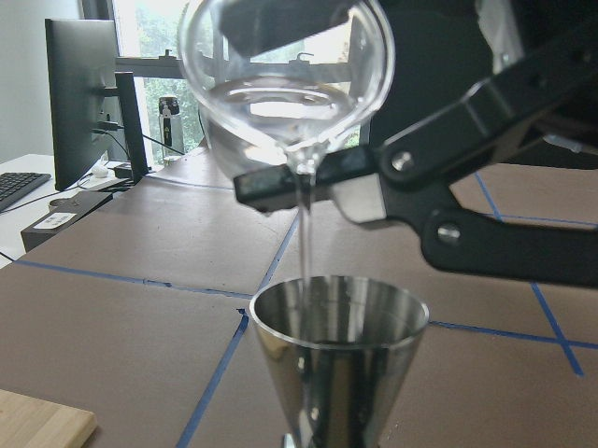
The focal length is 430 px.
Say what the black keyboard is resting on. The black keyboard is on a white desk.
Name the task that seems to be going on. Pouring liquid into a metal cup
How much is the distance from the point at (222, 276) to the upright steel jigger seen at (335, 355) in metres? Digits only. 0.513
Does the camera see the point at (444, 338) at a greater distance than the point at (445, 197)? (Y/N) Y
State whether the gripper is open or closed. The gripper is closed around a clear glass container.
Would you say the upright steel jigger seen at (335, 355) lies more than 0.3 m from where the camera is? (Y/N) N
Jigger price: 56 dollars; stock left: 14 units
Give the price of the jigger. 56 dollars
